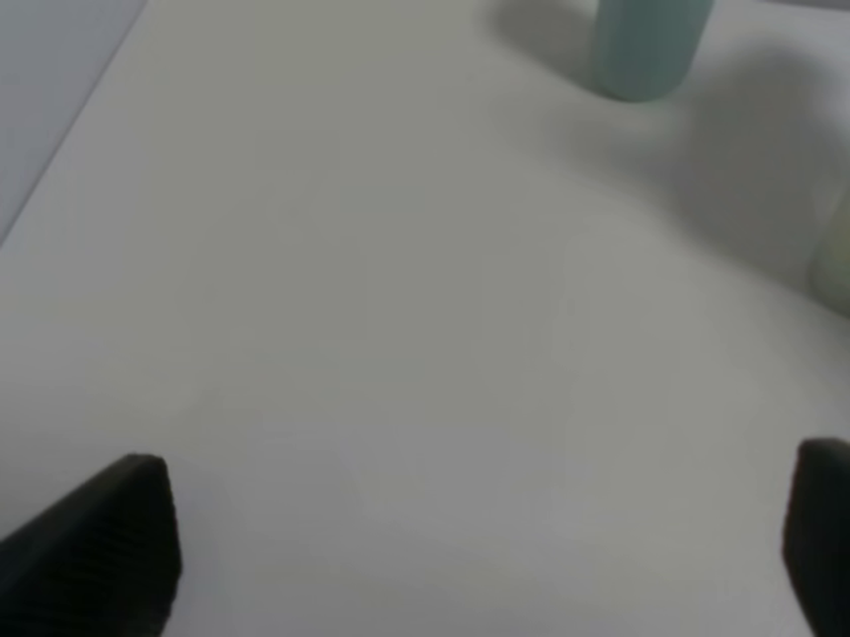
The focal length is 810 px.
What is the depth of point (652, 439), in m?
0.334
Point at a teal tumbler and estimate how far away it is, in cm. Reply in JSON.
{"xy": [650, 45], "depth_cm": 43.8}
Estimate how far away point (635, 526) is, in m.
0.310
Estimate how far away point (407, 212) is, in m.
0.417
